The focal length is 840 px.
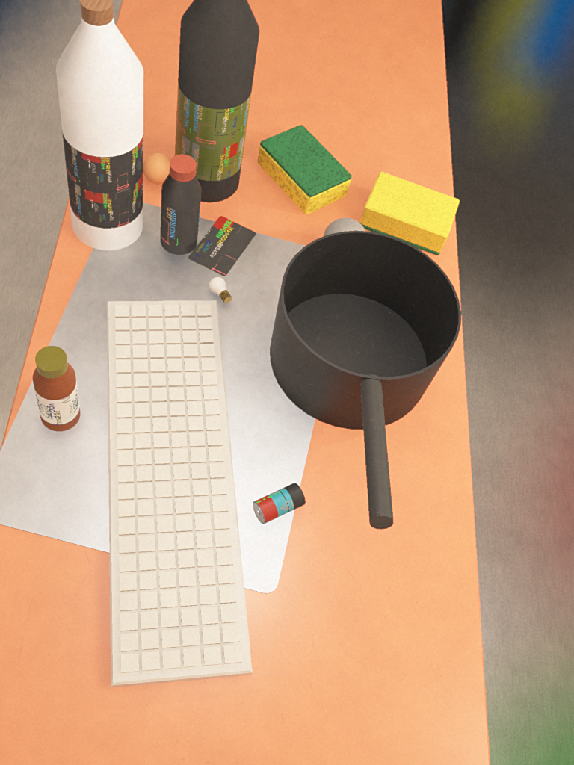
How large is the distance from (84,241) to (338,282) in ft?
1.037

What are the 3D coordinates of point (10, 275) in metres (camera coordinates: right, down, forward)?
(-0.616, -0.239, 1.860)

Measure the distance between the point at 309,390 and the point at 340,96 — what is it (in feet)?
1.818

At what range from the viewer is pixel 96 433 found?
0.902m

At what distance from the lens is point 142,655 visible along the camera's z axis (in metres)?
0.773

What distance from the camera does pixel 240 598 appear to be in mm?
817

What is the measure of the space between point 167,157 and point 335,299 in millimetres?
291

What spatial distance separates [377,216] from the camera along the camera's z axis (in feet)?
3.576

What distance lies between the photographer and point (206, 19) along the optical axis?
2.923 feet

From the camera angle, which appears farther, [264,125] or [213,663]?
[264,125]

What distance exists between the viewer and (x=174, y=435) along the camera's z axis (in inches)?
35.25

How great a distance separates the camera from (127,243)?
1.037m

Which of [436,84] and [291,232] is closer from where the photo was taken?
[291,232]

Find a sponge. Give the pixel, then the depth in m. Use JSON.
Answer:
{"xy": [303, 169], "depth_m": 1.105}

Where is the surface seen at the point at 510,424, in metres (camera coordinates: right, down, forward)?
(0.495, 0.093, 1.848)

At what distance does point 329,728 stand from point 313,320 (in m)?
0.466

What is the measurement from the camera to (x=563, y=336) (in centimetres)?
200.2

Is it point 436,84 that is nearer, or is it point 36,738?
point 36,738
